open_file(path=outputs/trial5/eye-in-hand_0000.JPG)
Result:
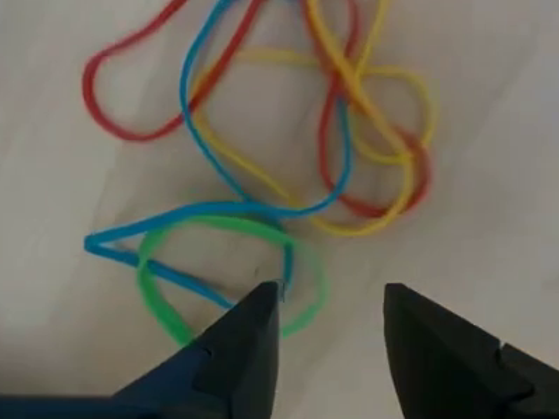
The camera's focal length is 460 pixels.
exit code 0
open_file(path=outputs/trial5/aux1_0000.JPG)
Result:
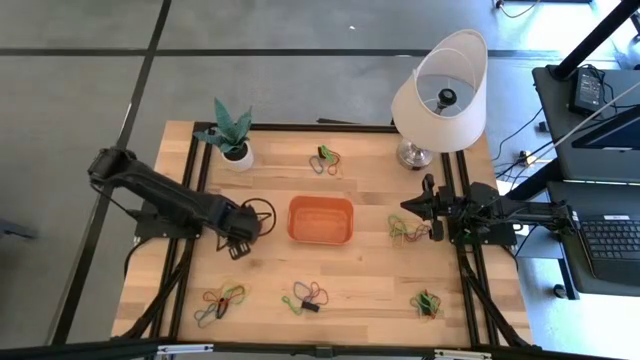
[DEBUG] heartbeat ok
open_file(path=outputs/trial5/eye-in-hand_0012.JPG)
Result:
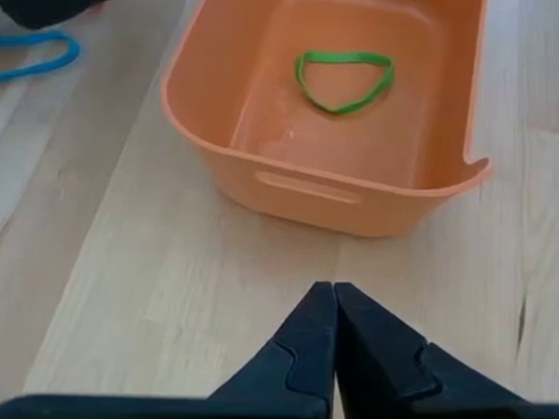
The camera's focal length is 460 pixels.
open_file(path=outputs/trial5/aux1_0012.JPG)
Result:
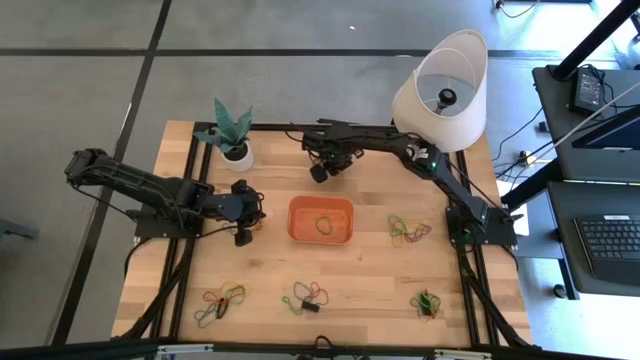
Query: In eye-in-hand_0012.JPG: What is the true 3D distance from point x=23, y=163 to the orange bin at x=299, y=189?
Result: 0.179 m.
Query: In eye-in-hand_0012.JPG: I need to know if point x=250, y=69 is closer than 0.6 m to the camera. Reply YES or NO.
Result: YES.
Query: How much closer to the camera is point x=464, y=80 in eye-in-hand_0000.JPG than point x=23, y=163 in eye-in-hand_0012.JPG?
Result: 0.143 m.
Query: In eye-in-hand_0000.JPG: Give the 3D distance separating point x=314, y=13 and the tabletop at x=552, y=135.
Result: 0.077 m.
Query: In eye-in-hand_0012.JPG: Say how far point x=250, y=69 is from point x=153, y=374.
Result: 0.189 m.
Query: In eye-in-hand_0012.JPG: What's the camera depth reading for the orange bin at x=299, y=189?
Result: 0.204 m.
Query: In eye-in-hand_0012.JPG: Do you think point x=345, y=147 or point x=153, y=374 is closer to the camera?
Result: Point x=153, y=374.
